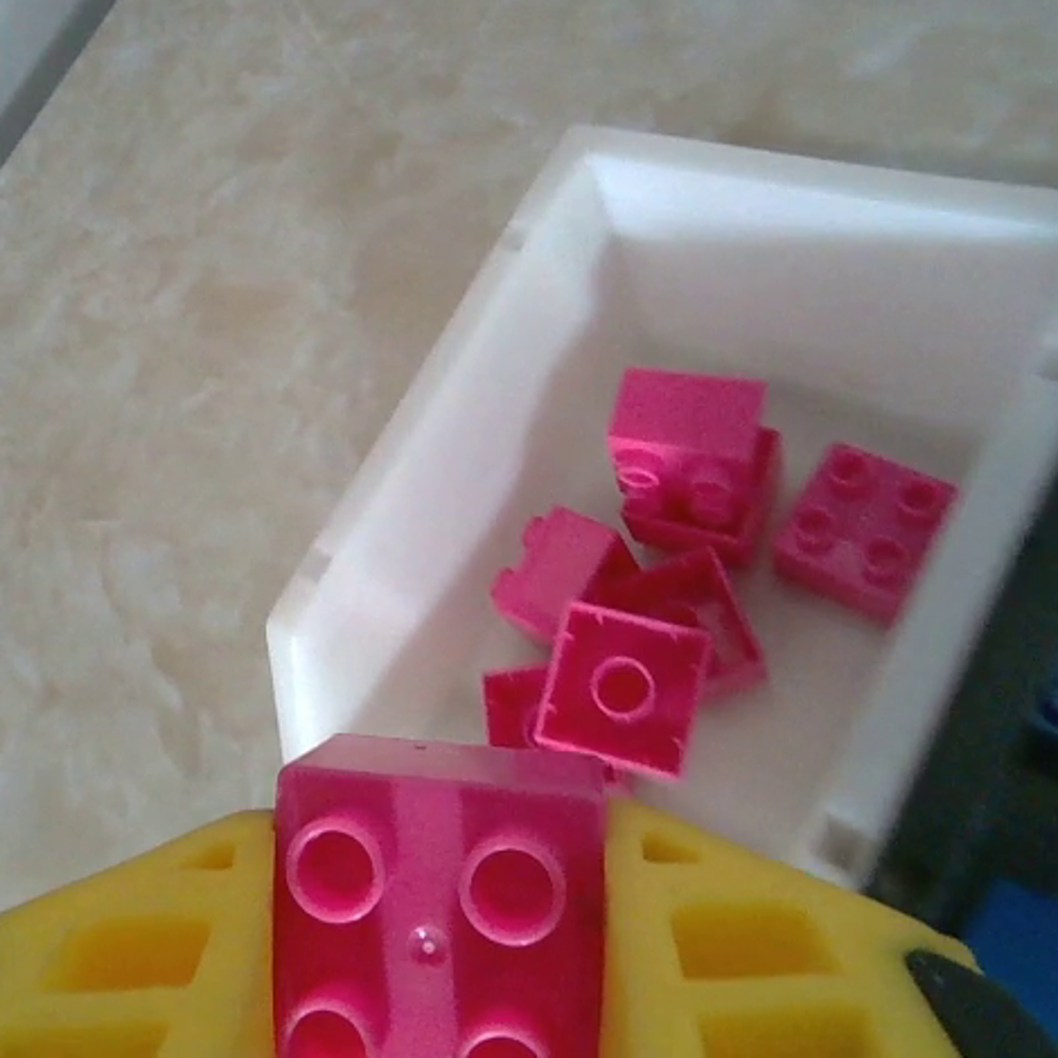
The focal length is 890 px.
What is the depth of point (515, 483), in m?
0.24
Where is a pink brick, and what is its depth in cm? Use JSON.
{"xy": [441, 867], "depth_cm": 7.5}
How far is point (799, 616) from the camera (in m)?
0.22
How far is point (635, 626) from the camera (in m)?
0.19
